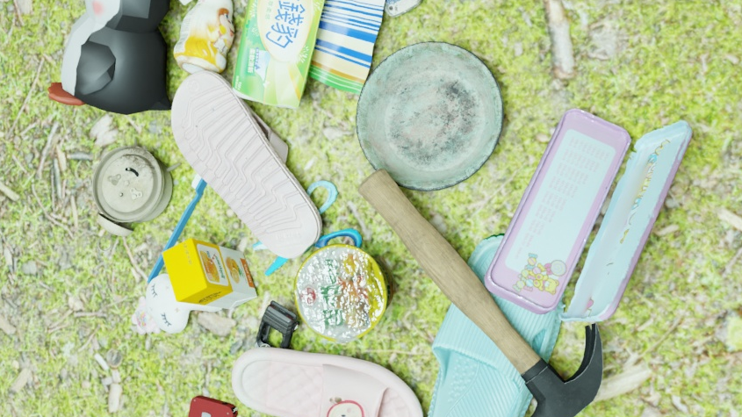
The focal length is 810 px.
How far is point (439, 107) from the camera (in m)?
0.847
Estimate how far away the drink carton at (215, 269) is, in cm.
91.4
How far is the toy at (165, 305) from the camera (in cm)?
97.8
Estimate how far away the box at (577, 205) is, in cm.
76.5
